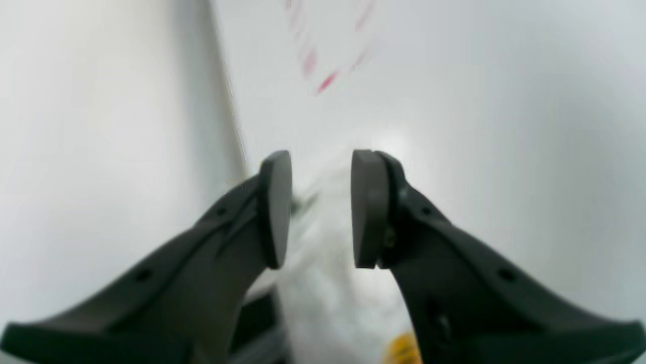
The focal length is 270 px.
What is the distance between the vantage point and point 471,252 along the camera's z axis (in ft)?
0.212

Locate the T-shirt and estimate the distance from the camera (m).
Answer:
(328,282), 0.340 m

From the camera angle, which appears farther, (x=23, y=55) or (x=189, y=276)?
(x=23, y=55)

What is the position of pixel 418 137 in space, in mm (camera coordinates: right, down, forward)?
(86, -44, 261)

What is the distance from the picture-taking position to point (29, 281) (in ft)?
1.127

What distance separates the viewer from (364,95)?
0.295 meters

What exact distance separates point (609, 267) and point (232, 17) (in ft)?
1.762

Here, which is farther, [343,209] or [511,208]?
[343,209]

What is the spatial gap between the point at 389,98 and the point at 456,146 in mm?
82

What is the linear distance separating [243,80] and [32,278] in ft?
1.270

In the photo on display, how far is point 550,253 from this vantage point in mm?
203

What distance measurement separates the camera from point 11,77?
364 mm

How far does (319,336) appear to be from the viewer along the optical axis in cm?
34.4

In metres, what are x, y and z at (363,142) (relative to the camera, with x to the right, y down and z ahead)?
(0.038, -0.046, 0.300)

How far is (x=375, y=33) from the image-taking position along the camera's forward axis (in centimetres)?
28.1

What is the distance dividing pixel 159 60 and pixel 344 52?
379 mm

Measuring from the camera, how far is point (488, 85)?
0.729ft

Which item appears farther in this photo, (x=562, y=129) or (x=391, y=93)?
(x=391, y=93)
